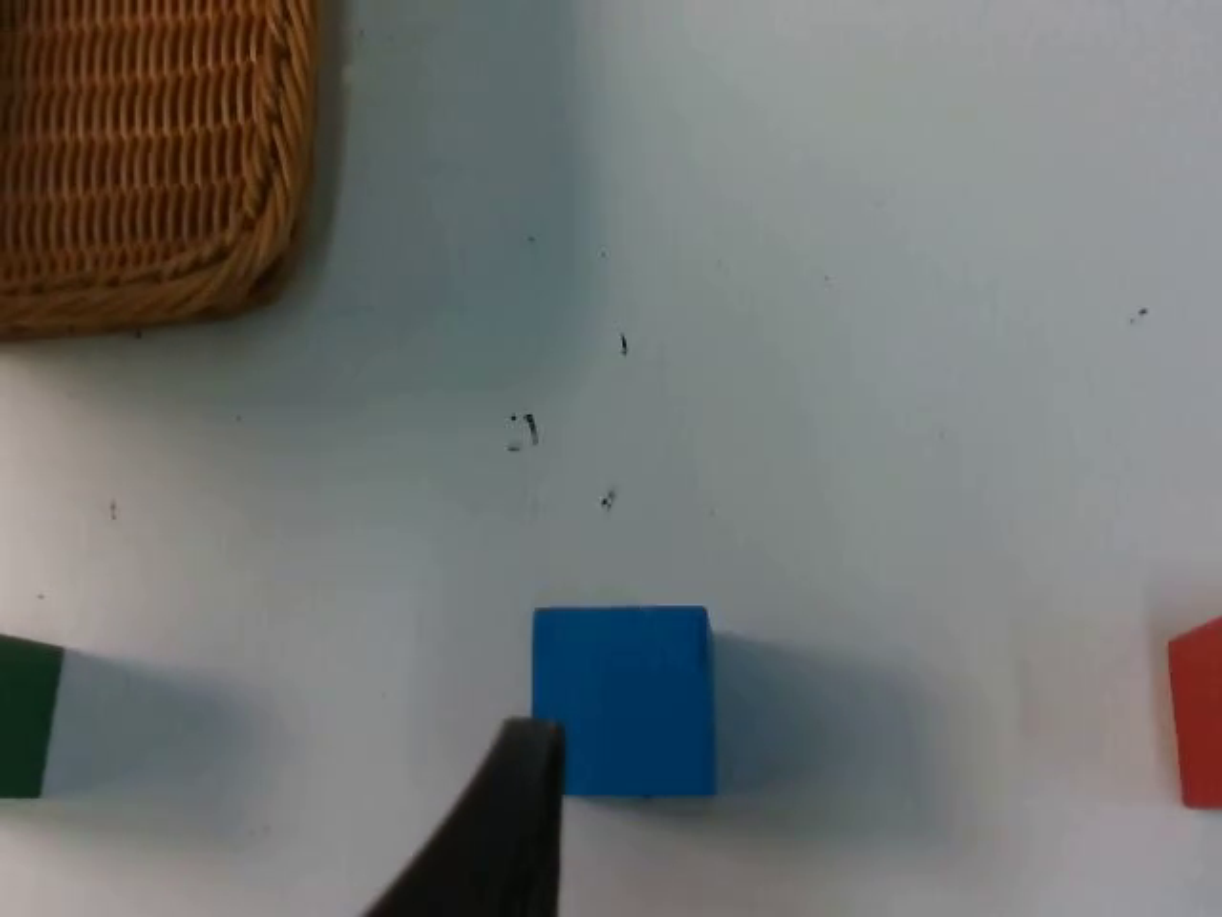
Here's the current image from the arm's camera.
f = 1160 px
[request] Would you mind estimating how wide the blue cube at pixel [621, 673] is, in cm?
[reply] 4.9 centimetres, roughly.
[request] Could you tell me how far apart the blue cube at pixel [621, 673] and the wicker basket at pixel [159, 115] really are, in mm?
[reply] 284 millimetres or so.
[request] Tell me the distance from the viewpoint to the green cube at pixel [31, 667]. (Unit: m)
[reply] Somewhere near 0.372 metres.
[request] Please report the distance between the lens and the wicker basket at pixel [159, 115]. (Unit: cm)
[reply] 43.8 centimetres or so.
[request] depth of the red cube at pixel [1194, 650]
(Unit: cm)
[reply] Its depth is about 32.3 centimetres.
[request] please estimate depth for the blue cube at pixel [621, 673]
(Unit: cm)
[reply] I'd say 31.5 centimetres.
